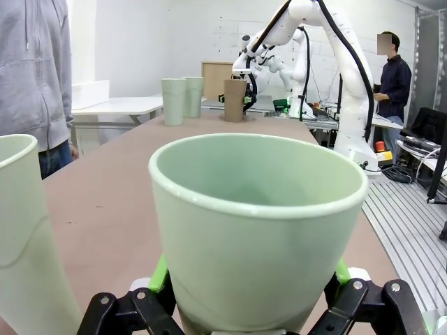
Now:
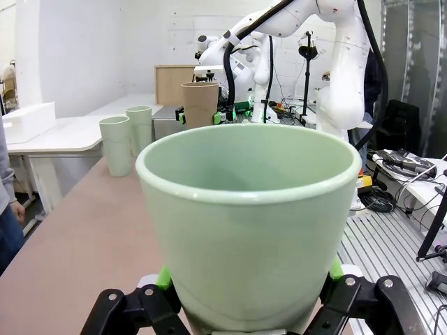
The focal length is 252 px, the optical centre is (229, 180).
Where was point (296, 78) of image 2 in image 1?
[331, 83]
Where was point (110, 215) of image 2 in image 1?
[165, 142]
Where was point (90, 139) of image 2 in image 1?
[144, 108]
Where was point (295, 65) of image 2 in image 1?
[332, 71]
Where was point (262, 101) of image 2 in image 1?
[299, 96]
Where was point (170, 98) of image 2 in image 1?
[214, 89]
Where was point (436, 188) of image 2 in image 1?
out of view
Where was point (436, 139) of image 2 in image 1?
out of view
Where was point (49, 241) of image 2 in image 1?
[111, 152]
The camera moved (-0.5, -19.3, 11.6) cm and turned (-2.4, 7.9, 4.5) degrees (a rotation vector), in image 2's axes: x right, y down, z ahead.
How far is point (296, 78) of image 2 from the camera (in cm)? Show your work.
In image 1: (331, 83)
Lens distortion: too large to triangulate
Depth ~ 315.8 cm
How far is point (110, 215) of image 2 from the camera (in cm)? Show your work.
In image 1: (165, 142)
Lens distortion: too large to triangulate
Depth ~ 52.1 cm
